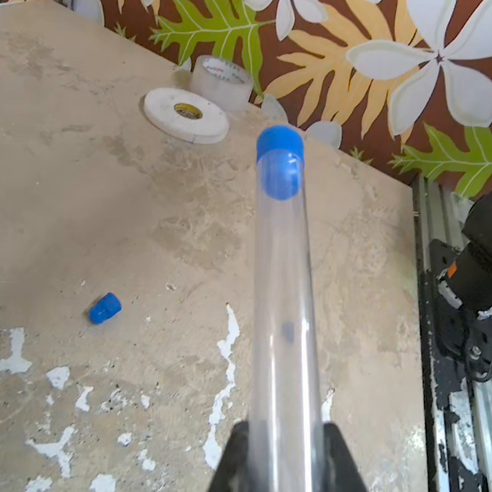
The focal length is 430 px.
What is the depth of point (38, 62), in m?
0.568
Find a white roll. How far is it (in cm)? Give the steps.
Pixel: (179, 111)
Edges: (144, 101), (228, 129)
Apparent span = sqrt((228 - 144)**2 + (129 - 101)**2) = 89 px
Physical span ~ 11.8 cm
Distance = focal length * physical span / apparent span = 430 * 11.8 / 89 = 57.0 cm
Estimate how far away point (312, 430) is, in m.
0.078
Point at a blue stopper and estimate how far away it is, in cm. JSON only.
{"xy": [280, 143], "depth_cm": 13.4}
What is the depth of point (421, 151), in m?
0.755
